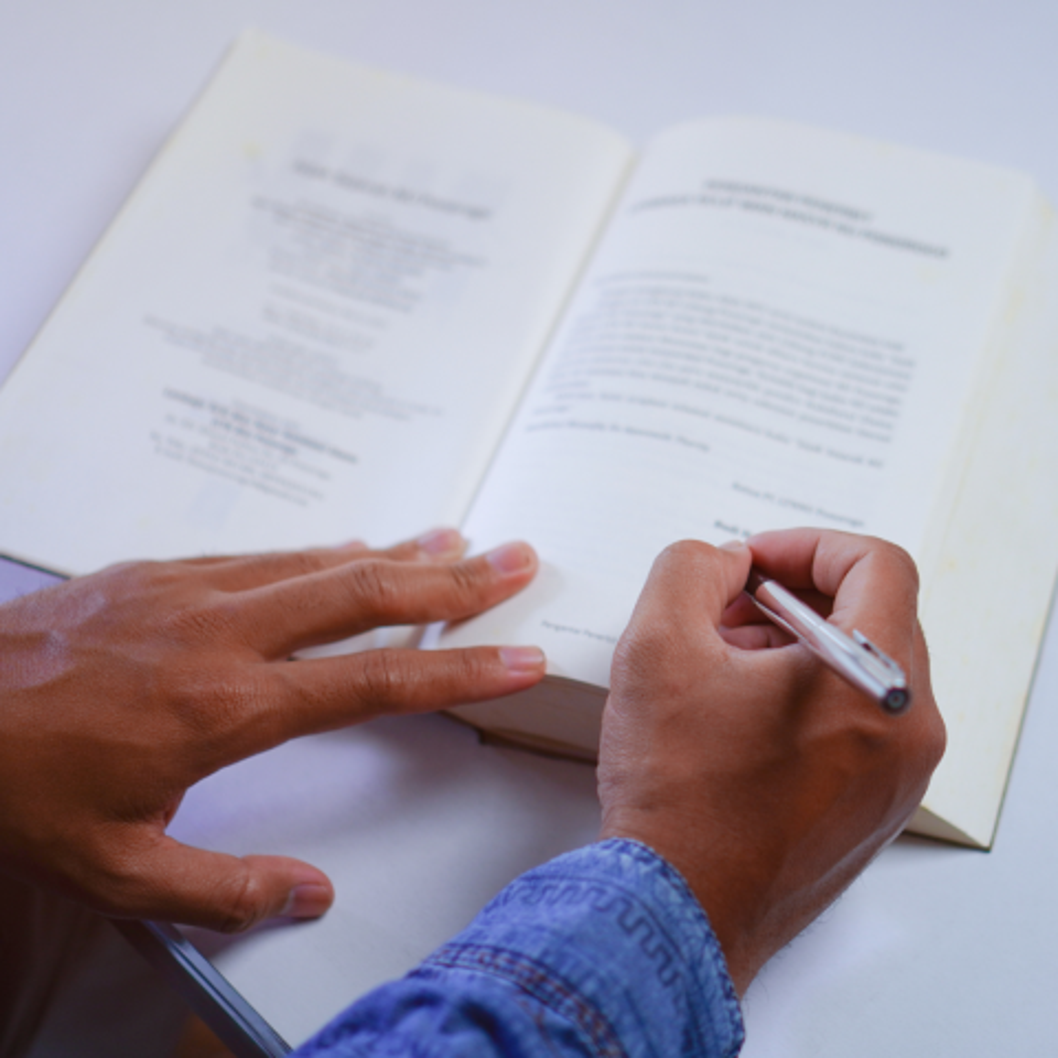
**Question:** In this picture, how far from the camera is the pen clip at pixel <884, 673> (inches)?
**Answer:** 10in

**Question:** Say the depth of the book page at pixel <750, 366>. Measure in inches.
**Answer:** 15in

**Question:** Looking at this photo, what's the depth of the pen at pixel <832, 644> (inches)?
**Answer:** 11in

**Question:** Is the spot at pixel <527, 505> or is the spot at pixel <71, 686> the farther one from the camera?
**Answer:** the spot at pixel <527, 505>

**Question:** Where along the depth axis is the spot at pixel <924, 880>, counting from the camera (inches)?
**Answer:** 13in

**Question:** What distance separates the spot at pixel <538, 411> from the camera (inches)?
**Answer:** 16in

**Question:** How far is the pen clip at pixel <884, 673> from the spot at pixel <527, 505> (inches)?
**Answer:** 6in

